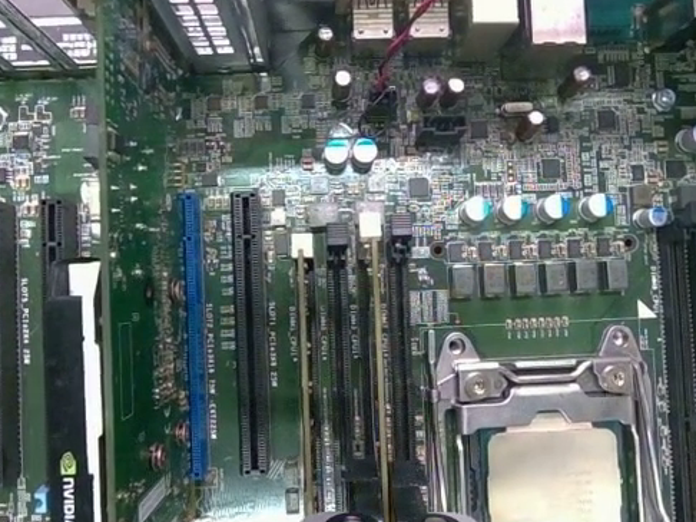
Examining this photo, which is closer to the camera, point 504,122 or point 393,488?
point 393,488

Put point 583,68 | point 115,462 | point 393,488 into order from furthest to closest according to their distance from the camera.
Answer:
1. point 583,68
2. point 393,488
3. point 115,462

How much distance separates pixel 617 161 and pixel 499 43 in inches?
2.31

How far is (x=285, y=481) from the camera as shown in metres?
0.185

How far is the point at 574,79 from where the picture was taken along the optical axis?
18.5 cm

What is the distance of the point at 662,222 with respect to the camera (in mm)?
186

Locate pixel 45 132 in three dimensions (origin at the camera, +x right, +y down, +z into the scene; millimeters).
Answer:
(-102, -43, 189)

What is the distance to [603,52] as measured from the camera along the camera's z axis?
0.198 meters

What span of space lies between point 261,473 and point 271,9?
0.149 metres

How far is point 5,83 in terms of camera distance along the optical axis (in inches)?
7.44

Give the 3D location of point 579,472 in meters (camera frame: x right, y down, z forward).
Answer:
(0.075, 0.068, 0.181)

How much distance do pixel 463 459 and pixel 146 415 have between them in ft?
0.334

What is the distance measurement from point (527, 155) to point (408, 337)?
75mm

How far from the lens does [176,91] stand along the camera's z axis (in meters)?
0.177

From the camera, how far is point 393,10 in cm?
18.2

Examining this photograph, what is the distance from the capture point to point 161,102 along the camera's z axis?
15.7cm

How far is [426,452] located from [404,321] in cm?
4.4

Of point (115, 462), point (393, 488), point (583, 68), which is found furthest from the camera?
point (583, 68)

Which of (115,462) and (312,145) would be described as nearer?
(115,462)

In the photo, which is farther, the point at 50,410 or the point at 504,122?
the point at 504,122

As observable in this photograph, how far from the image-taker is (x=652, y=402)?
7.50 inches

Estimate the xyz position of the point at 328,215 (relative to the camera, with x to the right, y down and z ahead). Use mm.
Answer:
(-6, -15, 185)
